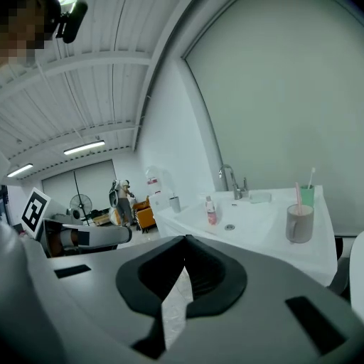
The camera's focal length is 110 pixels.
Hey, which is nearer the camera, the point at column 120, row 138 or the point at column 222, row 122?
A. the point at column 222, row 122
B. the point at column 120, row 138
A.
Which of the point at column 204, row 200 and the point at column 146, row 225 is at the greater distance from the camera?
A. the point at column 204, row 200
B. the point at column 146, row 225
B.
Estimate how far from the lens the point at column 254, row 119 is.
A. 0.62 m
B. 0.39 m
A.
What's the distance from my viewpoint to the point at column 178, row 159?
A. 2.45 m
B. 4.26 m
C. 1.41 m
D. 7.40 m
C.
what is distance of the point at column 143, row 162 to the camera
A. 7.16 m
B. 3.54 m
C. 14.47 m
B.
